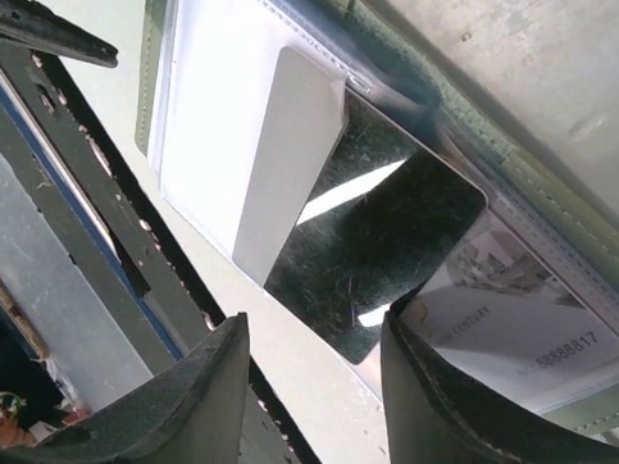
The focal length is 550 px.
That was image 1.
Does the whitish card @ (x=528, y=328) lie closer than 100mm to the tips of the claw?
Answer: yes
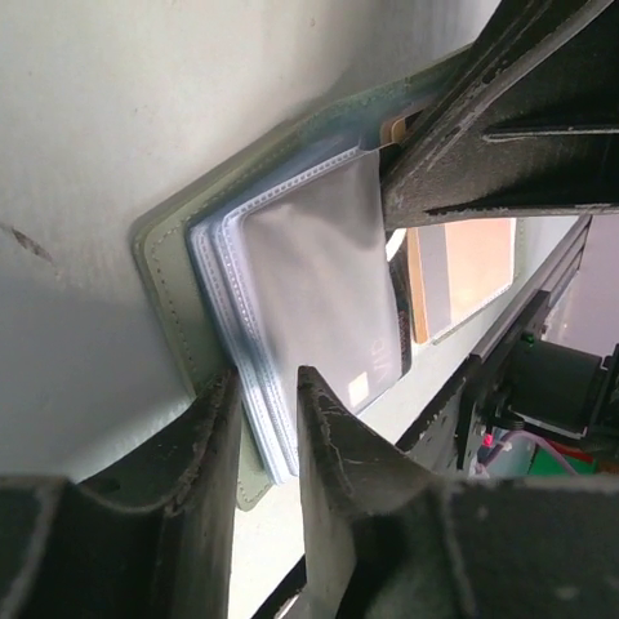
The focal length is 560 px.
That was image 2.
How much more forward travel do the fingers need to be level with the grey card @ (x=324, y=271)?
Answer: 26mm
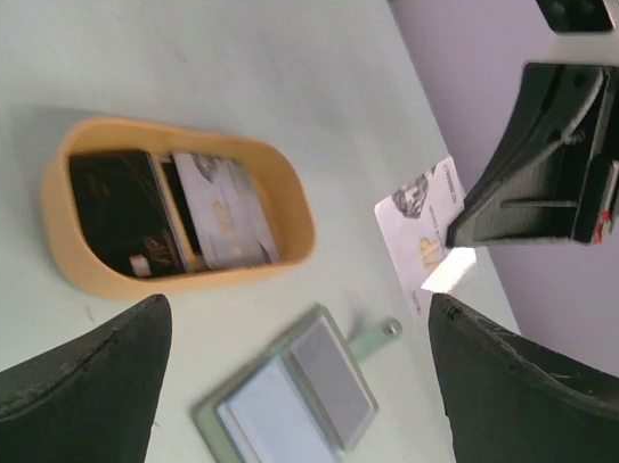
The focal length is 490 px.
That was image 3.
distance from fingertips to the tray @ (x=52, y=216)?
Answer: 175mm
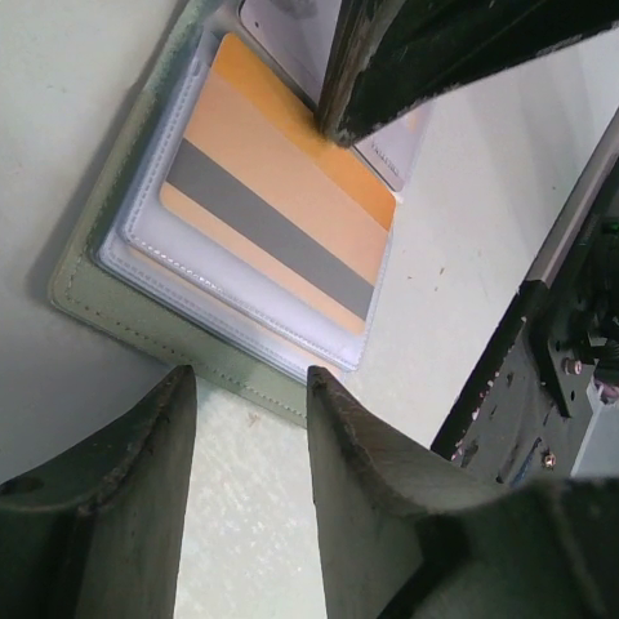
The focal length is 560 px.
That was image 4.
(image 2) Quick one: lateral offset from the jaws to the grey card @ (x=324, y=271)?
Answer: right by 16mm
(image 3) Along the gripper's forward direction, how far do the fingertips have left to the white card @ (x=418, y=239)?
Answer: 87mm
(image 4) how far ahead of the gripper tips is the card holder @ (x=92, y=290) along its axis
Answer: 7mm
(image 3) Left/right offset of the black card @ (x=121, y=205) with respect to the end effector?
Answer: left by 109mm
